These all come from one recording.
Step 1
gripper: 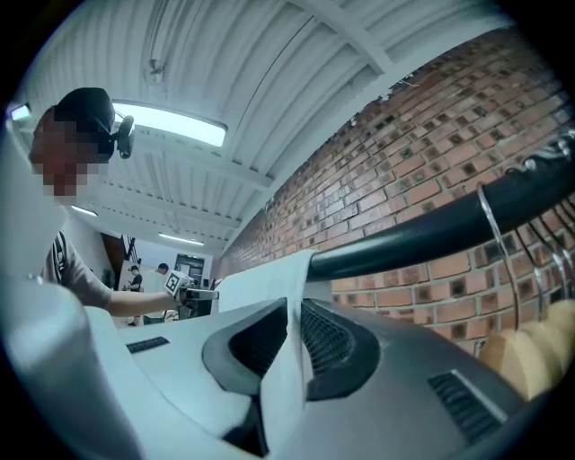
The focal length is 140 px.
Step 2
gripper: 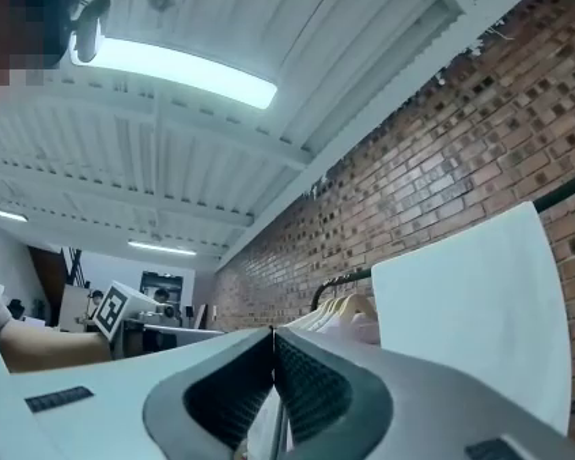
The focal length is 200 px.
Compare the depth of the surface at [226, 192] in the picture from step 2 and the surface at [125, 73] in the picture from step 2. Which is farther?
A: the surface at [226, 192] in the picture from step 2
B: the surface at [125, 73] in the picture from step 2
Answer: A
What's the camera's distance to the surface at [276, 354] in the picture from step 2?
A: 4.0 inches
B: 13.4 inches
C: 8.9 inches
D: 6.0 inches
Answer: A
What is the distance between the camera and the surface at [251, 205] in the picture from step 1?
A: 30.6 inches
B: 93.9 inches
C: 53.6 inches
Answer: B
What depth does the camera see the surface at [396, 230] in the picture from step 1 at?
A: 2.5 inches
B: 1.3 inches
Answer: A
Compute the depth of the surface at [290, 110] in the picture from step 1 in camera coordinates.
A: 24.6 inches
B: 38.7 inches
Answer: B
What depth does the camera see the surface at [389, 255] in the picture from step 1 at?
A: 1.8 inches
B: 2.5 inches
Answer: B
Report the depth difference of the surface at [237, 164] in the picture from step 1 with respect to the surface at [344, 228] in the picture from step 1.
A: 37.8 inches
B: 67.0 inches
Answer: A
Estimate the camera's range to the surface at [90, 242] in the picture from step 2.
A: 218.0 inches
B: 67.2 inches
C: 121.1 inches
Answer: C
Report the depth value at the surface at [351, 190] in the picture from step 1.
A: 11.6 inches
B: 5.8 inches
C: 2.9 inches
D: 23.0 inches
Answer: D
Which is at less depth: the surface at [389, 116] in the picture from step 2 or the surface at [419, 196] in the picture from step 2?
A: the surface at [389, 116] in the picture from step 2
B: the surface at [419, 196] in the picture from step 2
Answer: B
